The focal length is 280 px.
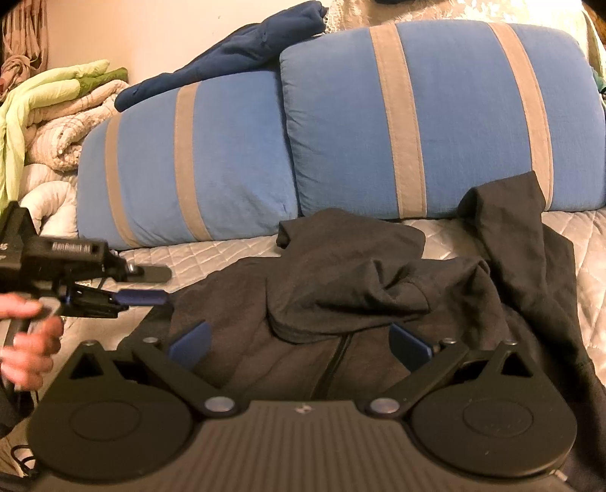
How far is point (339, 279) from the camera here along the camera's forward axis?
0.247 meters

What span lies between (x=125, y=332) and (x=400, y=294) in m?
0.357

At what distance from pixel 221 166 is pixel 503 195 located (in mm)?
407

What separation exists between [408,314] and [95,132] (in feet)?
2.405

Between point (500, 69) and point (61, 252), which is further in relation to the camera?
point (500, 69)

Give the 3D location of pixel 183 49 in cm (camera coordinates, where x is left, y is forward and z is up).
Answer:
(37.4, 64.6, 65.3)

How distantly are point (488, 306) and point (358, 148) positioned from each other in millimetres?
261

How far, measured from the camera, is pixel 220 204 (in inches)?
17.90

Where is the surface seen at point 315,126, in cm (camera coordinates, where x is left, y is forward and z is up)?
(-1.9, 37.3, 18.8)

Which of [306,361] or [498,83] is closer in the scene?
[306,361]

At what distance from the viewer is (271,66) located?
411 mm

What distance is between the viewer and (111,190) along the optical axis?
0.494m

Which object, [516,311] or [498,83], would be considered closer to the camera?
[516,311]

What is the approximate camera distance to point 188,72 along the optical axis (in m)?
0.440

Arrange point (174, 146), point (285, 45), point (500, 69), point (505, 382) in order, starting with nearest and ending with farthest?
1. point (505, 382)
2. point (500, 69)
3. point (285, 45)
4. point (174, 146)

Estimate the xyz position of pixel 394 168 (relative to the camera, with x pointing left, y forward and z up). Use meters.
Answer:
(-0.122, 0.349, 0.119)

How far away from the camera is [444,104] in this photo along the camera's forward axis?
0.954 feet

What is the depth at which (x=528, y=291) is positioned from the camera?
0.196m

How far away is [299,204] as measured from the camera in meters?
0.452

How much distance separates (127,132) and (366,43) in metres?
0.481

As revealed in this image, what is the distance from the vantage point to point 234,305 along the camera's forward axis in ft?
0.847

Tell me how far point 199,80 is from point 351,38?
29.7cm

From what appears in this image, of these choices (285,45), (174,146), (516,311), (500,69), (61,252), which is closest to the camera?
(61,252)
